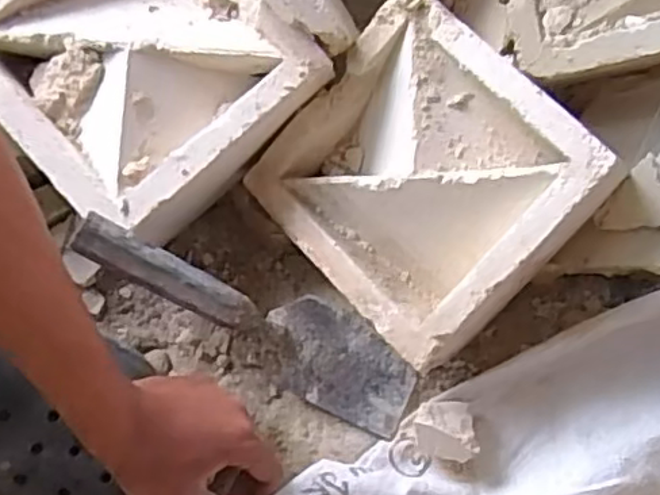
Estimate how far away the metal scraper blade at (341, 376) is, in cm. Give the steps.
Opposite edges: (265, 322), (410, 397)
Real size ≈ 12.4 cm
Size in pixels = sqrt((410 - 265)^2 + (397 - 322)^2) = 163 px
Focal length ≈ 750 px
Distance from the camera = focal length * real size / size in pixels = 750 * 12.4 / 163 = 57.1 cm
